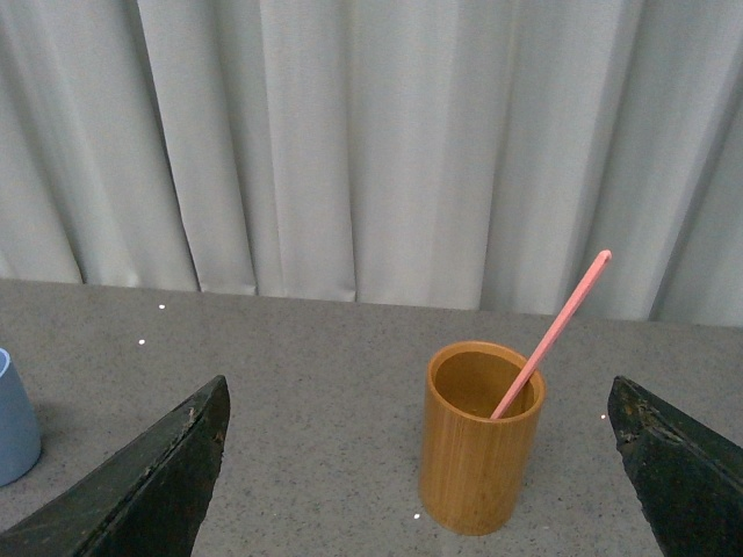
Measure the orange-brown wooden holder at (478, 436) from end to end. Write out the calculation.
Actual size ~ 14.8 cm
Endpoints: (473, 534), (489, 342)
Size in the image = sqrt((489 - 473)**2 + (534 - 342)**2) = 193 px
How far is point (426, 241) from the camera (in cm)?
58.0
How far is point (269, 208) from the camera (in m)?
0.60
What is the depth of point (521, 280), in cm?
62.9
